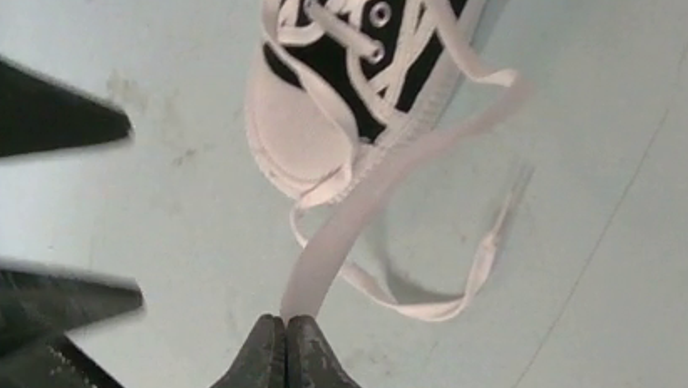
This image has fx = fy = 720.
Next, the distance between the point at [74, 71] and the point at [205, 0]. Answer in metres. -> Approximately 0.108 m.
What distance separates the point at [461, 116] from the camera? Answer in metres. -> Approximately 0.345 m.
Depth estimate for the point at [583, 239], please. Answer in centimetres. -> Approximately 32.2 cm.
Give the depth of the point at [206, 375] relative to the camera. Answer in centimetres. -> Approximately 41.2 cm.
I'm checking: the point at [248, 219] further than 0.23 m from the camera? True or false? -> True.
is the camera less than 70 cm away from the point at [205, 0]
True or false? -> True.
